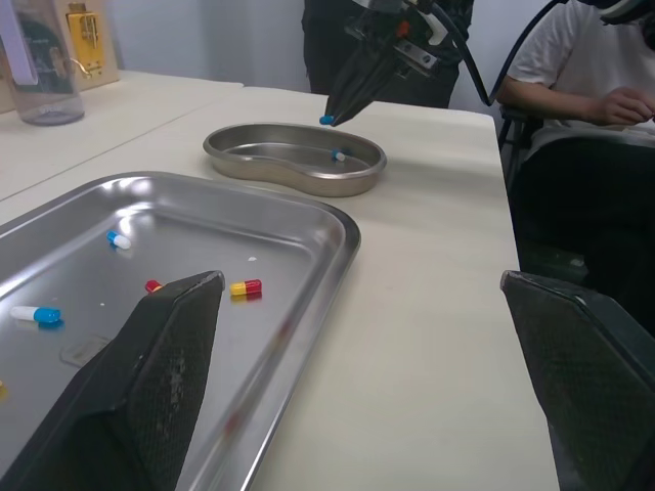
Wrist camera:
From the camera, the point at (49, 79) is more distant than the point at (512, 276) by 0.354 metres.
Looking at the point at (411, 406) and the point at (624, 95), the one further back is the point at (624, 95).
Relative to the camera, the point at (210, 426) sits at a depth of 0.167 metres.
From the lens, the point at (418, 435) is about 0.170 metres away.
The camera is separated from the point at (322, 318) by 0.191 metres.
